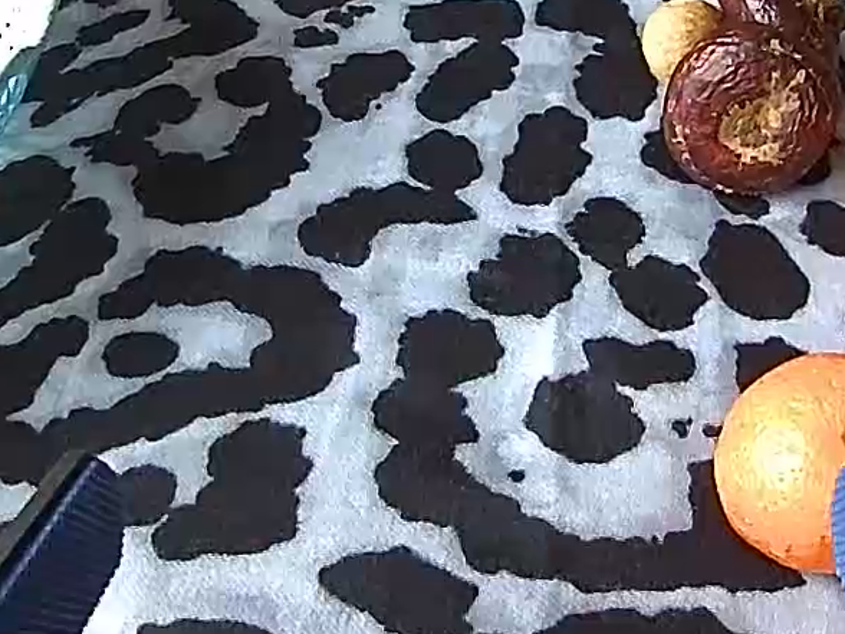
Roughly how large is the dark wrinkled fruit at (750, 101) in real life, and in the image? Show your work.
Physical size ~ 3.8 cm
Opposite edges: (750, 25), (750, 193)
Size in the image = 193 - 25 = 168 px
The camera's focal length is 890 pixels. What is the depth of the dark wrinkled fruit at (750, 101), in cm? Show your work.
Distance = focal length * physical size / size in the image = 890 * 3.8 / 168 = 20.1 cm
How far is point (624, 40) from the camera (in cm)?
24.3
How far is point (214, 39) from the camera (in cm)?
24.9
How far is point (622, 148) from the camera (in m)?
0.215
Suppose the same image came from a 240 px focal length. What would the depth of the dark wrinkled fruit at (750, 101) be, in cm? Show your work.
Distance = focal length * physical size / size in the image = 240 * 3.8 / 168 = 5.4 cm
